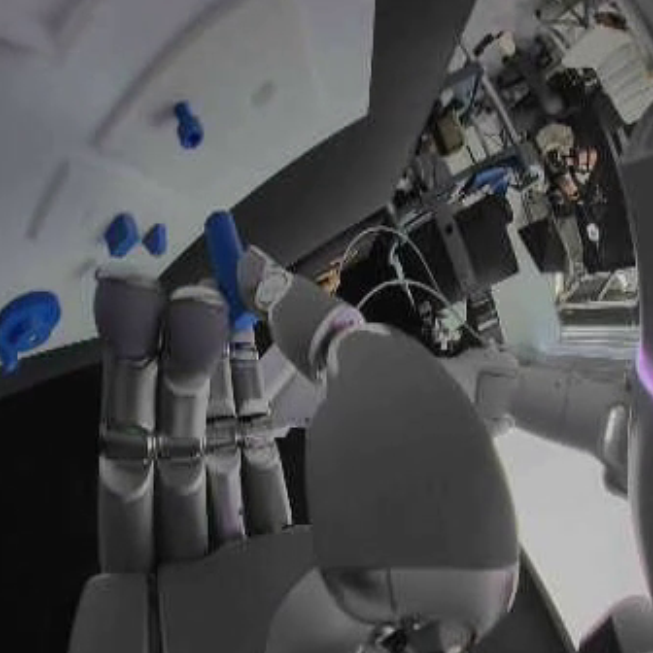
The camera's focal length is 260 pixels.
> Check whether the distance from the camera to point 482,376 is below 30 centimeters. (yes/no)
no
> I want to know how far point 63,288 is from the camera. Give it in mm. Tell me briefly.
The distance from the camera to point 63,288 is 148 millimeters.
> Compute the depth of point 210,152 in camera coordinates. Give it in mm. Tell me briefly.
The range from the camera to point 210,152 is 161 millimeters.
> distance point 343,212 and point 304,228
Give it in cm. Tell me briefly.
The direct distance between point 343,212 and point 304,228 works out to 9.1 centimeters.
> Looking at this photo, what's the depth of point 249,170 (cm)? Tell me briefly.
In camera coordinates, point 249,170 has a depth of 21.4 centimeters.
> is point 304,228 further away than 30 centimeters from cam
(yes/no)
yes
